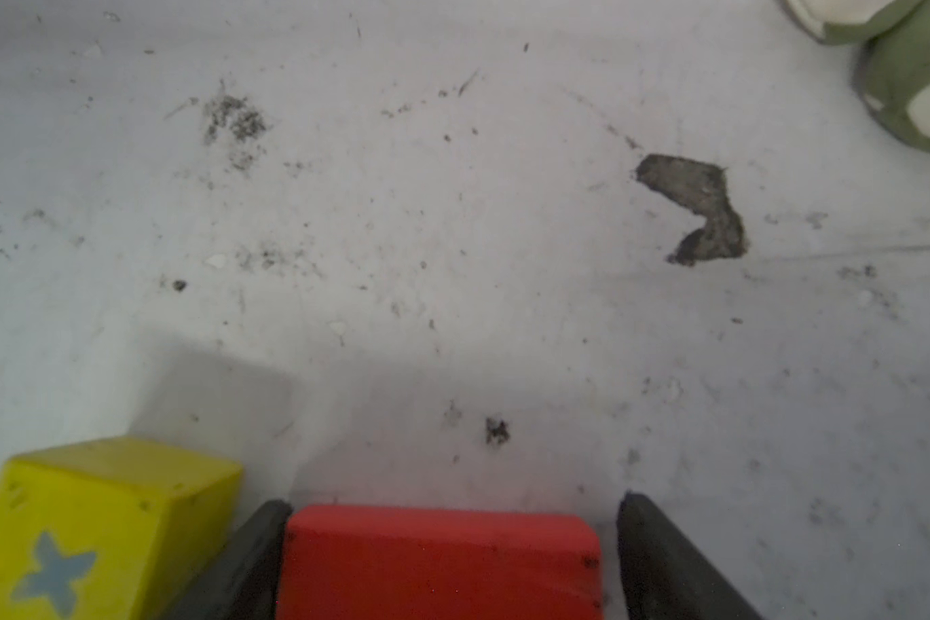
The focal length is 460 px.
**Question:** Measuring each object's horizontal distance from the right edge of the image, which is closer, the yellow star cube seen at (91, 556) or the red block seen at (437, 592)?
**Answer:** the red block

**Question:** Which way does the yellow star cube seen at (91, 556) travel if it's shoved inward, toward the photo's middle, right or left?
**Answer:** right

